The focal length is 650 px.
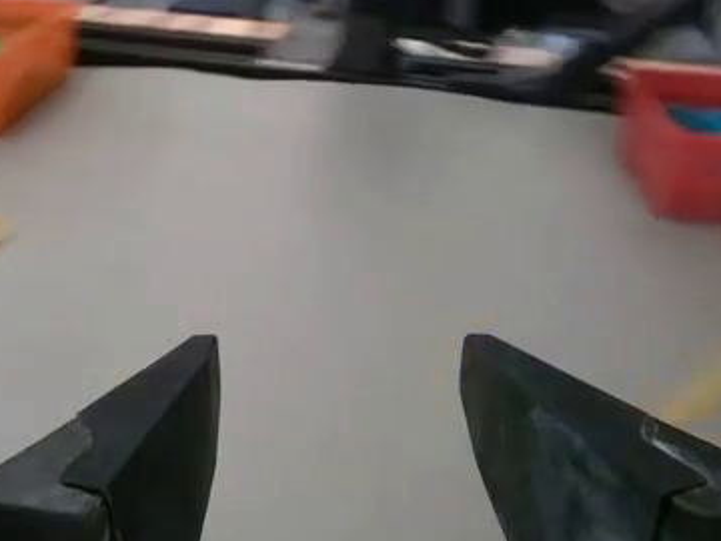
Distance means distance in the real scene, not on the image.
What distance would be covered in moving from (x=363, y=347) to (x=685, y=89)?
0.306m

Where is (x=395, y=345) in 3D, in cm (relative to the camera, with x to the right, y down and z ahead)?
(1.4, 3.3, 28.8)

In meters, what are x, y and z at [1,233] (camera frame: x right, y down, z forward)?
(-0.190, -0.019, 0.322)

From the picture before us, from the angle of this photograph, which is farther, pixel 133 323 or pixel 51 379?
pixel 133 323

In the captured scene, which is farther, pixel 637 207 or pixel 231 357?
pixel 637 207

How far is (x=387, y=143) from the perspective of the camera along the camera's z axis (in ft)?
1.479

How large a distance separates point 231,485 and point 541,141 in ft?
1.144

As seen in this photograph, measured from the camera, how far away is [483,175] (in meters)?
0.424

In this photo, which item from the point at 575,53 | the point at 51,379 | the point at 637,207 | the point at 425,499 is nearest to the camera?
the point at 425,499

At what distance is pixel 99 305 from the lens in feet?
0.939

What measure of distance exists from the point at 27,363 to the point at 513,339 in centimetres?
20.9

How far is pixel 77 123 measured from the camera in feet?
1.425

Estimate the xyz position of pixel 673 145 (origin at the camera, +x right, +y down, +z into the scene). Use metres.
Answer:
(0.168, -0.068, 0.373)

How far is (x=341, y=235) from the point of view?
0.353 m

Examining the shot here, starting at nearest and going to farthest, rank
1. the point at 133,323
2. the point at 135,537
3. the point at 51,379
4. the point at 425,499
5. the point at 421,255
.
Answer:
1. the point at 135,537
2. the point at 425,499
3. the point at 51,379
4. the point at 133,323
5. the point at 421,255

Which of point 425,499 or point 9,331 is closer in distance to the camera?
point 425,499

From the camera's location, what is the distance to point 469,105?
0.520 metres

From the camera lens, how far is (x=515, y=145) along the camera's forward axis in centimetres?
46.6

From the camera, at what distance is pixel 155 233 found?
0.336 meters

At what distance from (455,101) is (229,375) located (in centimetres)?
34.1

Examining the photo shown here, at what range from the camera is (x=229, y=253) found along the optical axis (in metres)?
0.328

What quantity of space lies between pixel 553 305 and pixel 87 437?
0.927 ft

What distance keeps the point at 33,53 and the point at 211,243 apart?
0.739ft
